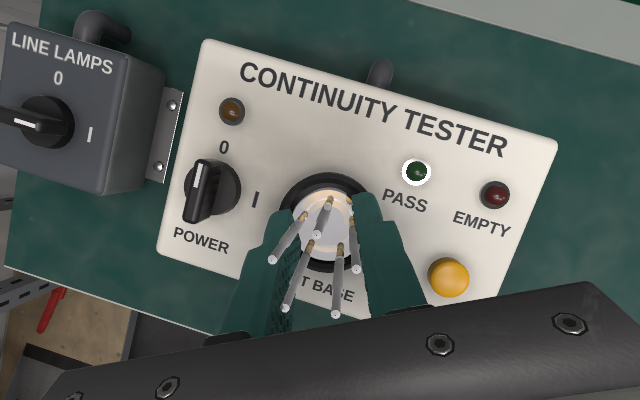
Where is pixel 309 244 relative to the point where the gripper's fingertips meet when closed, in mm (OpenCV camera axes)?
(-8, 13, 12)

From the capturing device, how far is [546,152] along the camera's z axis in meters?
0.167

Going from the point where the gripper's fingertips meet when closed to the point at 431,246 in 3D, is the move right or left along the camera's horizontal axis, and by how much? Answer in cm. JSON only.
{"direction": "right", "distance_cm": 5.9}

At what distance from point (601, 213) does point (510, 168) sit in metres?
0.109

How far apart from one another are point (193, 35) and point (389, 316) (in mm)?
239

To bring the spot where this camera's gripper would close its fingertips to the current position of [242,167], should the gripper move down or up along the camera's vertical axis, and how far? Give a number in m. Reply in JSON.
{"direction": "up", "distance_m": 0.028}

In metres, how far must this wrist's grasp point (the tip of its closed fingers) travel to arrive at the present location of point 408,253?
0.059

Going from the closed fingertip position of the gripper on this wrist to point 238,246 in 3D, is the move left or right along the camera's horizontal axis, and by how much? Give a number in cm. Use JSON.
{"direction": "left", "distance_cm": 5.0}

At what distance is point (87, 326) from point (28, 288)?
1.692 ft

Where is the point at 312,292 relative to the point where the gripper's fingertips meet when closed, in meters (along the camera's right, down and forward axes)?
(-0.007, 0.045, 0.036)

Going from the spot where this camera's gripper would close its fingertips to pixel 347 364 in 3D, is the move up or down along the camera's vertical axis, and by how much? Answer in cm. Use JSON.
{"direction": "down", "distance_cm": 1.9}

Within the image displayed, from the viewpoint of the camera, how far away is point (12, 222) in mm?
261

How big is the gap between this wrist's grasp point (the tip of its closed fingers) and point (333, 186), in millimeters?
28

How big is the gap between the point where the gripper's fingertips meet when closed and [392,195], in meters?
0.046

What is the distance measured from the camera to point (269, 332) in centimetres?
8.8

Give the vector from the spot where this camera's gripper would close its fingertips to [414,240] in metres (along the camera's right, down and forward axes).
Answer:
(0.050, 0.013, 0.027)

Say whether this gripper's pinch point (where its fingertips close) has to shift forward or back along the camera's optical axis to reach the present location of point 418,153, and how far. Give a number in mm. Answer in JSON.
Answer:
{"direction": "forward", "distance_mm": 20}

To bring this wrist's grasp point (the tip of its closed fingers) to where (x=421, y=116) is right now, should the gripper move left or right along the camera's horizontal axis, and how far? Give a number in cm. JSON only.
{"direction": "right", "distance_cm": 5.1}

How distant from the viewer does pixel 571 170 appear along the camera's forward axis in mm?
219

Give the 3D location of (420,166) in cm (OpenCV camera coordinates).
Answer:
(5.2, -1.7, 16.7)
